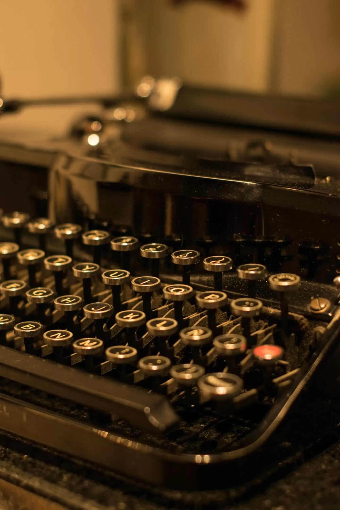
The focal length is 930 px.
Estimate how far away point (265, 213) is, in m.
0.409
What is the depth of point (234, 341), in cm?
37.4
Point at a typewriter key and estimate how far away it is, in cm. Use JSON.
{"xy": [283, 289], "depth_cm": 38.2}
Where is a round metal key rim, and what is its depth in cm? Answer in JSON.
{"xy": [223, 388], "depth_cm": 35.1}
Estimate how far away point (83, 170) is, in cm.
48.0
